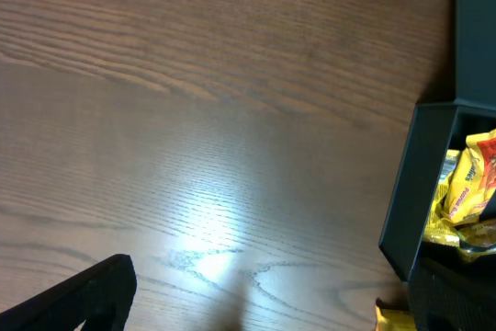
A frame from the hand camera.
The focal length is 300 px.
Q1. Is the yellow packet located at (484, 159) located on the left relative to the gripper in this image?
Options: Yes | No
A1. No

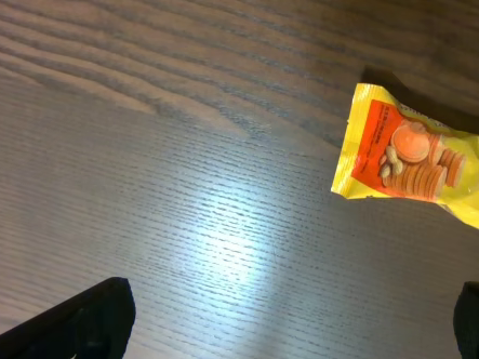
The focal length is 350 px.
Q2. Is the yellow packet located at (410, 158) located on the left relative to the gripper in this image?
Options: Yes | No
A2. No

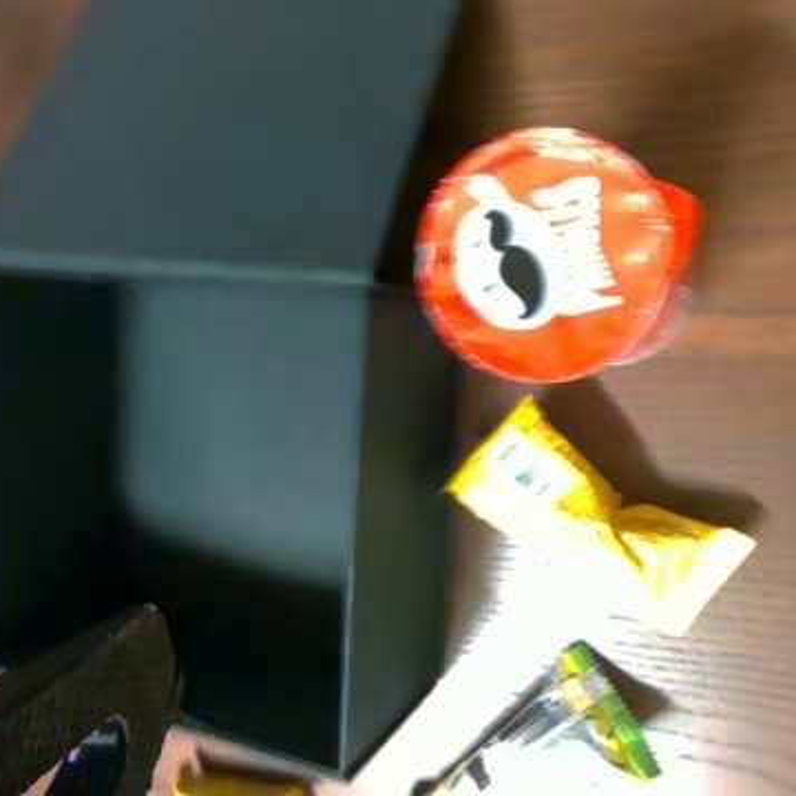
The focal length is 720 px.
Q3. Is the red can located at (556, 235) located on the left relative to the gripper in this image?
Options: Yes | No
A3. No

